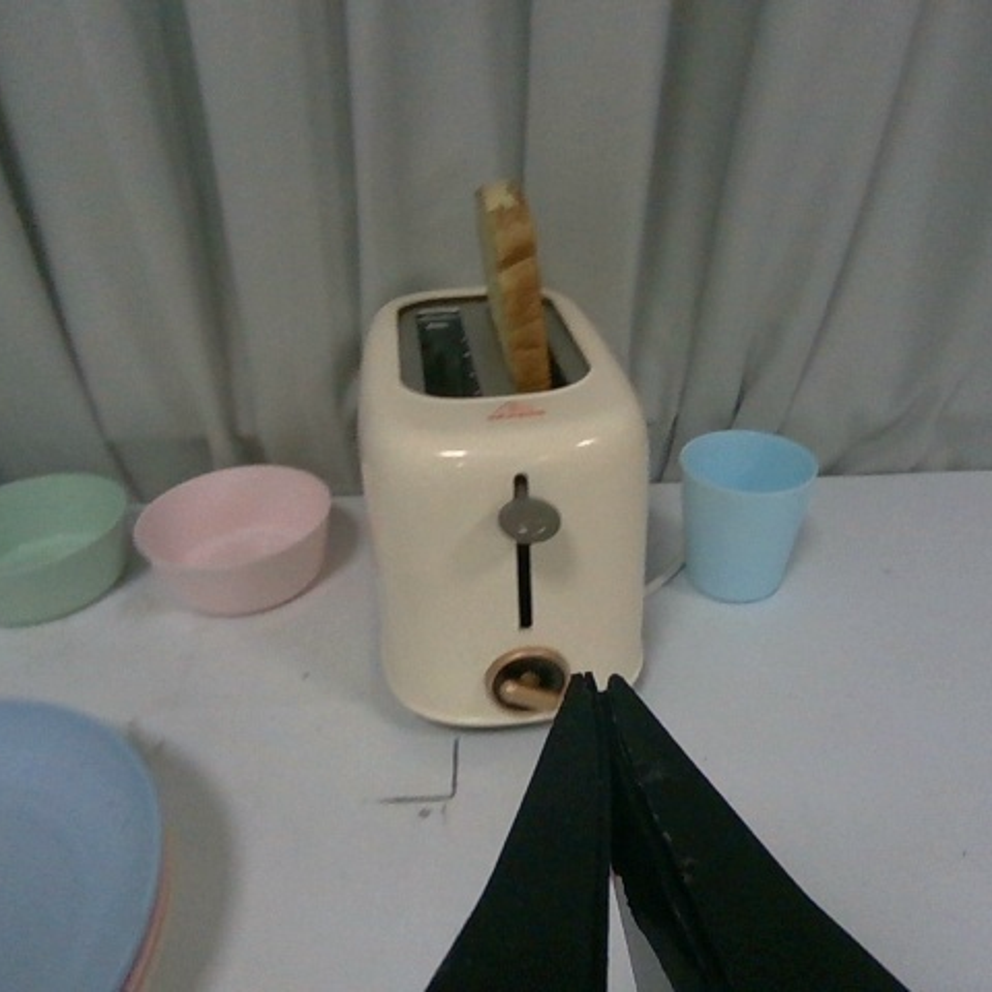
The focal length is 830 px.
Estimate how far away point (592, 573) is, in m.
0.360
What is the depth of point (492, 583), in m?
0.351
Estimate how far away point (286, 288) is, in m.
0.491
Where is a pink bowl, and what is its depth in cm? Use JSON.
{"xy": [232, 538], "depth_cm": 55.0}
